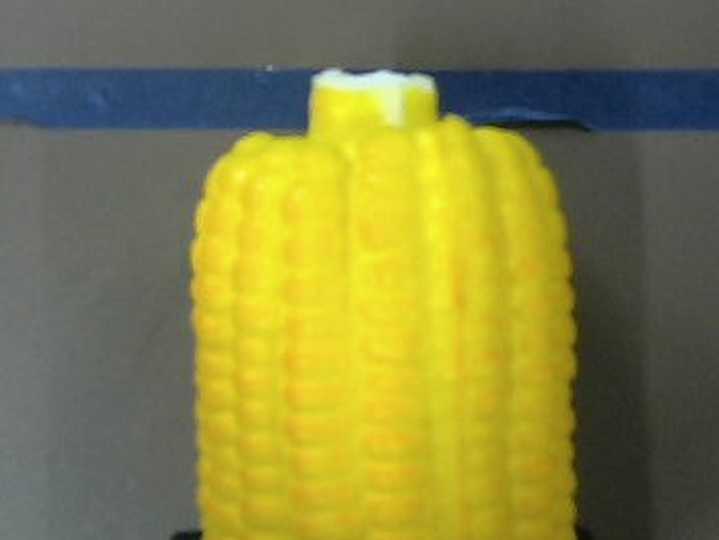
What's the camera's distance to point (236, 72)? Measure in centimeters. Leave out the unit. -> 15
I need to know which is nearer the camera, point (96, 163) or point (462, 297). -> point (462, 297)
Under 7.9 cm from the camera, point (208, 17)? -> Nope.
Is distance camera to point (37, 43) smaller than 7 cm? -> Nope.
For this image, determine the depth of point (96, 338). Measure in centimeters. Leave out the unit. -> 15
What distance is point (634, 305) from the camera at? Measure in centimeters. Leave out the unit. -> 15
